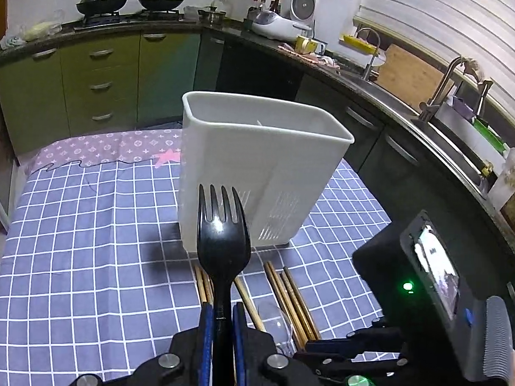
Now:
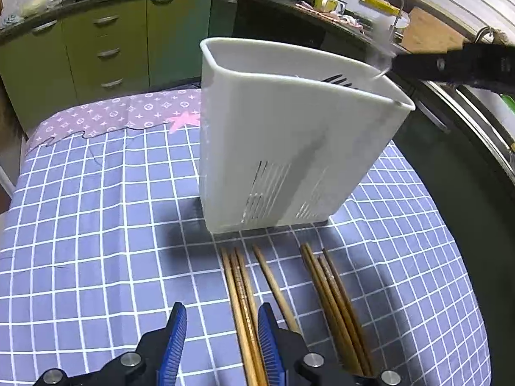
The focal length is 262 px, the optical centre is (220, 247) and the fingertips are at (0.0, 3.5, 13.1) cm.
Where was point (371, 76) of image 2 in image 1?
[322, 119]
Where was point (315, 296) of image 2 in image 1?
[276, 306]
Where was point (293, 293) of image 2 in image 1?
[256, 303]
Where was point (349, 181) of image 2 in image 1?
[303, 209]
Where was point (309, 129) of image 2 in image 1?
[266, 165]
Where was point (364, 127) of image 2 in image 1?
[308, 162]
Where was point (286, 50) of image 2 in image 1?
[252, 101]
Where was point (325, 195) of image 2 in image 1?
[282, 221]
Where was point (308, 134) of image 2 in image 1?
[263, 170]
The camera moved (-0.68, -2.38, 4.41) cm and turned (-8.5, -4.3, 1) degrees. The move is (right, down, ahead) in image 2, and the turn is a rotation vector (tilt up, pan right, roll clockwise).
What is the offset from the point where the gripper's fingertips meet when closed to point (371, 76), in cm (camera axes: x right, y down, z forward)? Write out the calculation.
In image 1: (322, 119)
Lens distortion: too large to triangulate
Estimated depth: about 15.1 cm
Right of the camera: about 12.2 cm
Down from the camera: about -13.8 cm
From the fingertips = (right, down, depth) - fingertips = (12.2, -13.8, 15.1) - (0.0, 3.5, 13.1) = (12.2, -17.3, 2.0) cm
Would the fingertips close on that exact spot? no
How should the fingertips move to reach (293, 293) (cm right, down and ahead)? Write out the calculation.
In image 1: (256, 303)
Lens distortion: small
With the camera's turn undone = (256, 303) rotated by (8.5, 4.3, -1) degrees = (276, 263)
Parallax in y = 263 - 293 = -30 px
Pixels from centre = 263 - 247 = 16 px
Depth = (focal length * move down - pixels from centre * move ahead) / parallax = (262 * (-2.38) - 16 * 4.41) / (-30) = (-623.56 - 70.56) / (-30) = -694.12 / (-30) = 23.1 cm
Right of the camera: about 6.7 cm
Down from the camera: about 4.3 cm
From the fingertips = (right, down, depth) - fingertips = (6.7, 4.3, 23.1) - (0.0, 3.5, 13.1) = (6.7, 0.8, 10.0) cm
Would the fingertips close on that exact spot? no
